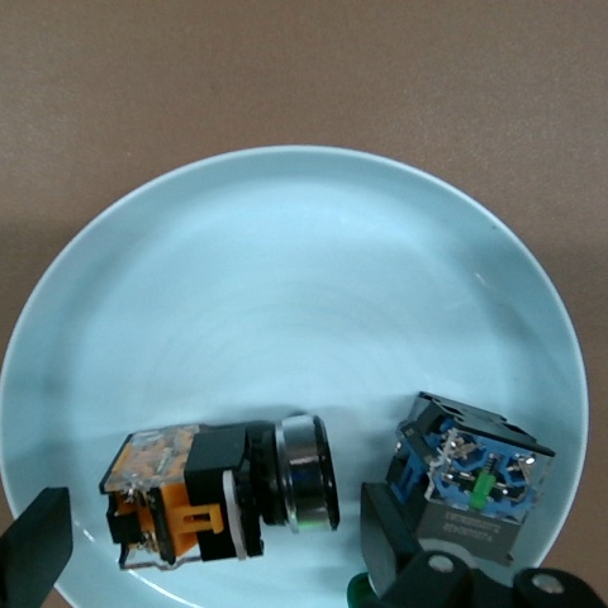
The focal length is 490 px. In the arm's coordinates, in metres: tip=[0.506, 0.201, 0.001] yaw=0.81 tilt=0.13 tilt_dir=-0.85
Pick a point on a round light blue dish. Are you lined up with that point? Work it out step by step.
Round light blue dish: pixel (331, 284)
Going straight down, the gripper lands at: (219, 495)
Offset right in the picture ≈ 0.038 m
Offset up in the picture ≈ 0.069 m
Picture right, in the arm's axes = (cos(yaw), sin(yaw)) = (cos(0.81), sin(0.81)) = (0.689, 0.724)
Picture up, in the arm's axes = (-sin(yaw), cos(yaw)) = (-0.724, 0.689)
Move = offset right × picture right + offset up × picture up = 0.038 × (0.689, 0.724) + 0.069 × (-0.724, 0.689) = (-0.024, 0.075) m
Target = tip + move = (0.506, 0.201) + (-0.024, 0.075) = (0.482, 0.276) m
Distance to move = √((-0.024)² + 0.075²) = 0.079 m
Lined up (within 0.02 m)? 0.079 ≥ 0.02, so no
